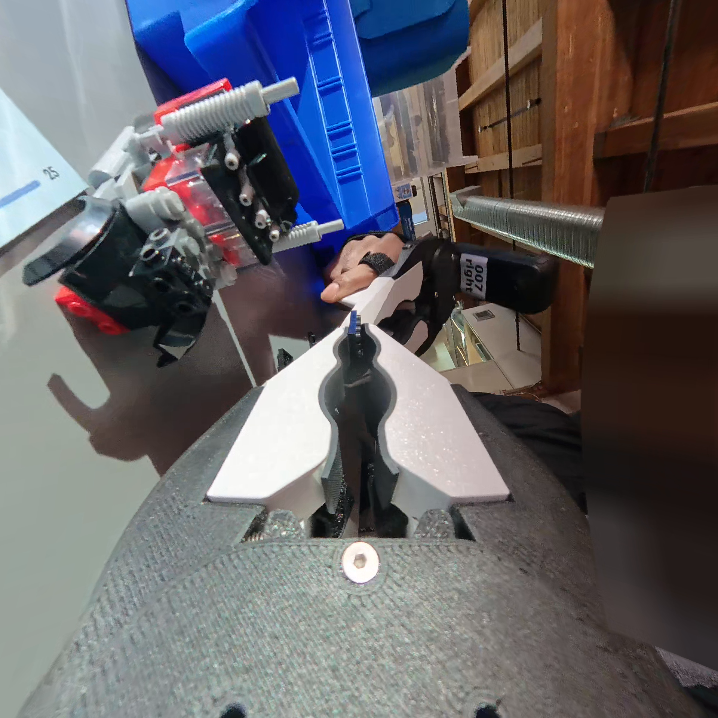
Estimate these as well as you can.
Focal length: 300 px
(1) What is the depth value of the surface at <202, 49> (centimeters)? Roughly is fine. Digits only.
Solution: 12
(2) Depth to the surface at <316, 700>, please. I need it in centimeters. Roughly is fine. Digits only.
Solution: 4
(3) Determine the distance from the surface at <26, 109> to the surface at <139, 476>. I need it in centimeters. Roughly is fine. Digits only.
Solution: 10
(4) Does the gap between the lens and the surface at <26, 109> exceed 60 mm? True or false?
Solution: True
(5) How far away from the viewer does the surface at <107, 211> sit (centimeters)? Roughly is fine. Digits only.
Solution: 7
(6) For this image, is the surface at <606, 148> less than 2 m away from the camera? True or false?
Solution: False
